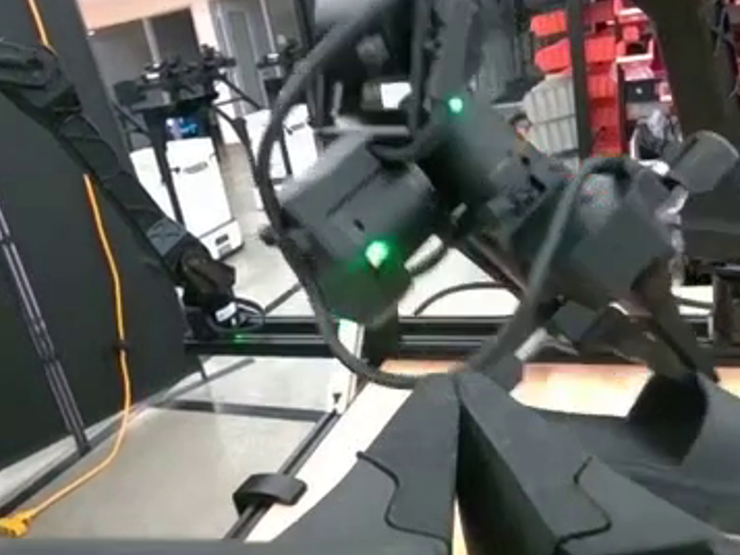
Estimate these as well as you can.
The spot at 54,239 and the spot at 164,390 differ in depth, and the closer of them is the spot at 54,239.
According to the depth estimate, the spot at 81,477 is 7.3 feet from the camera.
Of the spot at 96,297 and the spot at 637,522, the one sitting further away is the spot at 96,297.
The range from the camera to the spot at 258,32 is 15.3 feet.
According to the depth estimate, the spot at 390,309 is 1.1 feet from the camera.
